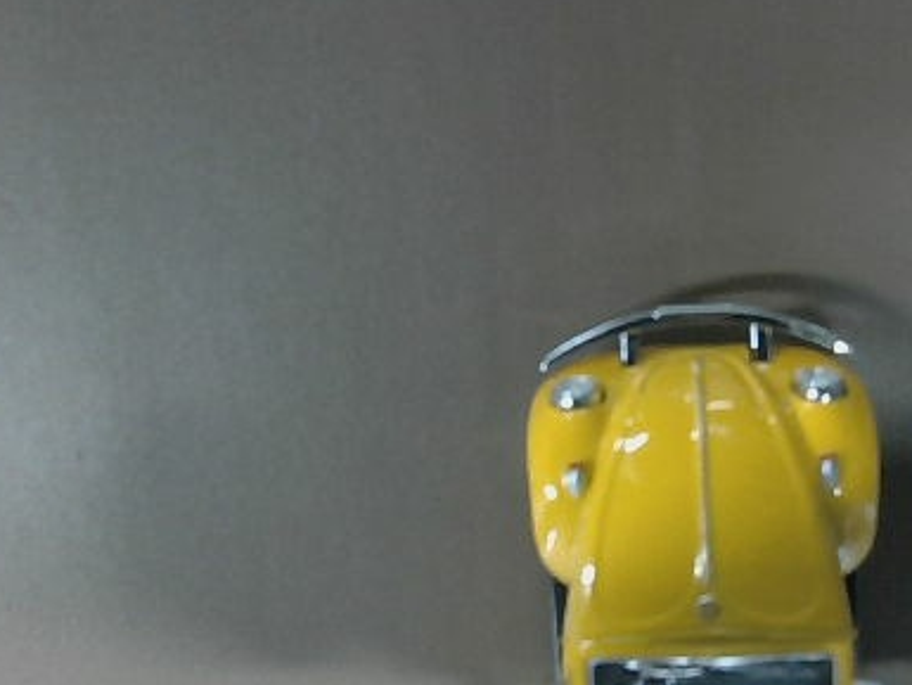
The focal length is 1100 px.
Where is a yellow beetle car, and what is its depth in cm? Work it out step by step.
Location: (702, 449)
Edges: (562, 628), (851, 628)
Span in the image = 851 - 562 = 289 px
Real span ~ 3.6 cm
Distance from the camera = focal length * real span / span in the image = 1100 * 3.6 / 289 = 13.7 cm
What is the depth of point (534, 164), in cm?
16.1
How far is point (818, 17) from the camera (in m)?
0.155
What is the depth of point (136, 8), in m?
0.158
